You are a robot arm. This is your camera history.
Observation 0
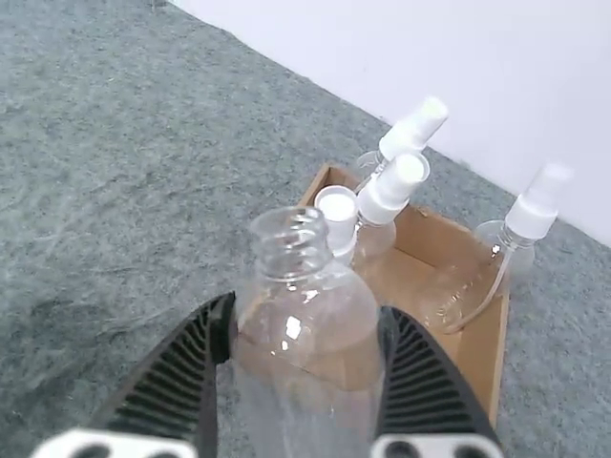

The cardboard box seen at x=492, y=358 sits 25.9 cm from the camera.
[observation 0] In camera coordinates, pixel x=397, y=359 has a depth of 10.4 cm.
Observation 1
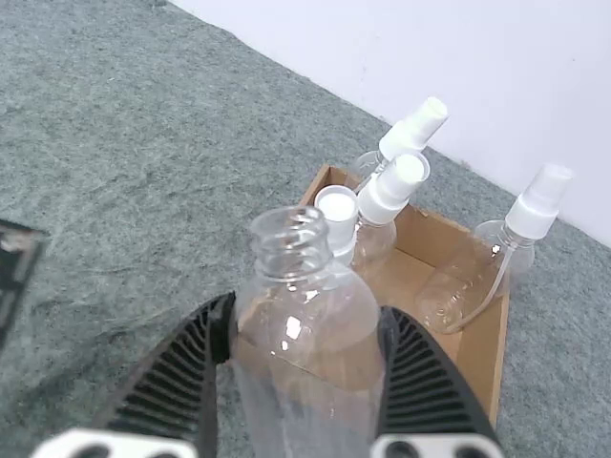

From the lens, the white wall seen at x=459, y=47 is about 37.6 cm away.
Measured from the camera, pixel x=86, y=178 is 31.4 cm away.
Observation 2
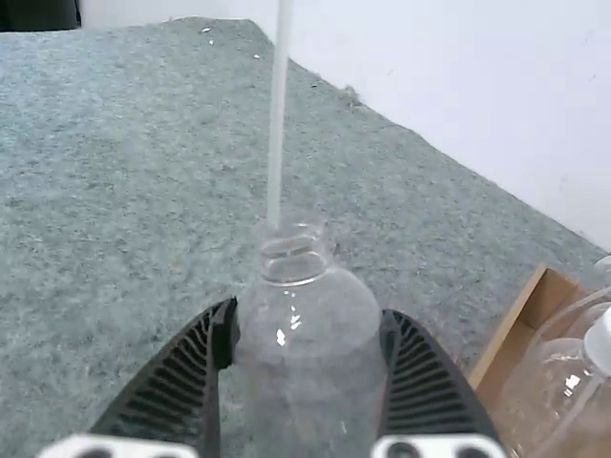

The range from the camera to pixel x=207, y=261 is 28.2 cm.
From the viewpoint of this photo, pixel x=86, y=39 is 47.3 cm away.
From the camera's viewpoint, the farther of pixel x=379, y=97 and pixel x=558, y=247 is pixel x=379, y=97.
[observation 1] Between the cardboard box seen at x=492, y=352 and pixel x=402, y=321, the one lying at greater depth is the cardboard box seen at x=492, y=352.
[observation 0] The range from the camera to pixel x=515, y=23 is 34.5 cm.
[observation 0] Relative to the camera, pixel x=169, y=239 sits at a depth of 30.1 cm.
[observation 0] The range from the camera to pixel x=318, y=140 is 40.1 cm.
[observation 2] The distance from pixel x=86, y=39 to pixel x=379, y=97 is 33.5 cm.
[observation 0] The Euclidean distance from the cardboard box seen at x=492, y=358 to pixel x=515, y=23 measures 26.3 cm.
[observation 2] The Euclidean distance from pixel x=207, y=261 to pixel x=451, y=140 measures 31.3 cm.
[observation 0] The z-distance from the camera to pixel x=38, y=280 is 26.4 cm.
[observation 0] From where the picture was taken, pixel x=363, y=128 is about 43.1 cm away.
